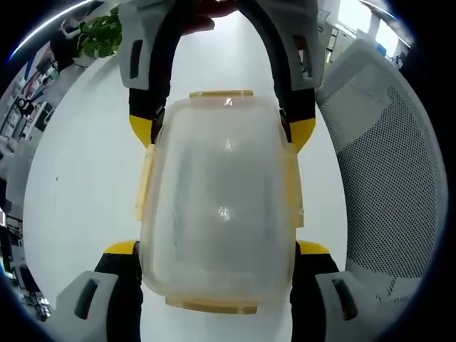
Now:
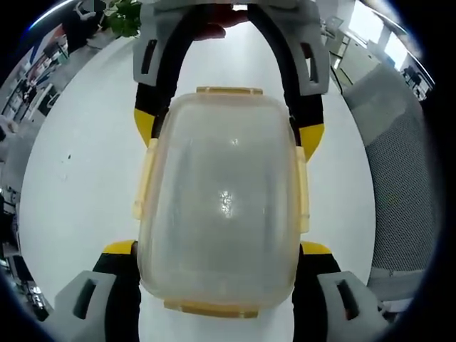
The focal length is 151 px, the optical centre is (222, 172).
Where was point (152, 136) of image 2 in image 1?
moved
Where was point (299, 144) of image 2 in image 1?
moved
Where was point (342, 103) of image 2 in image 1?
hidden
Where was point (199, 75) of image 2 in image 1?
hidden
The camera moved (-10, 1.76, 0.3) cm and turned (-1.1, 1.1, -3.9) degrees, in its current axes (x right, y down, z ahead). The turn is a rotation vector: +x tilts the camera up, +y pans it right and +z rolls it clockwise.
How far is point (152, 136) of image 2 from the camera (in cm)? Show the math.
In image 1: it moved, so can't triangulate
Depth by eye ≈ 13.0 cm
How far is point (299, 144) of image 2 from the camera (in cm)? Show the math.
In image 1: it moved, so can't triangulate
Depth by eye ≈ 11.3 cm
